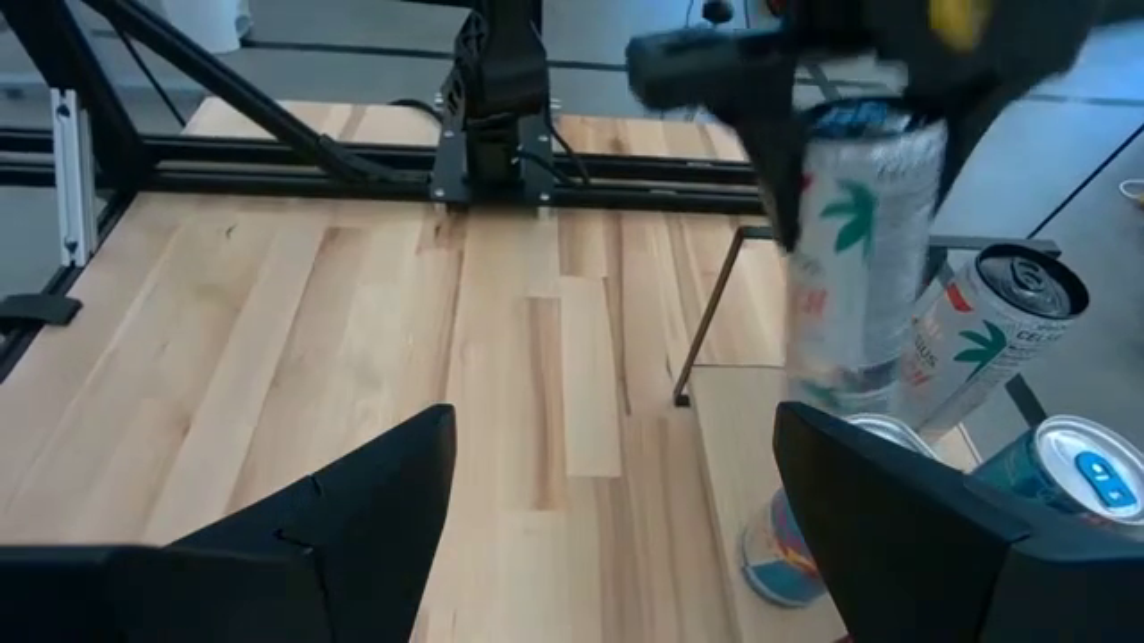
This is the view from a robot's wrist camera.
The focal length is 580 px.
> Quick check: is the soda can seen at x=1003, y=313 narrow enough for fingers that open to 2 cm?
No
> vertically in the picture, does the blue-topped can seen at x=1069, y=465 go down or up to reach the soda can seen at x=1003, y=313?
Up
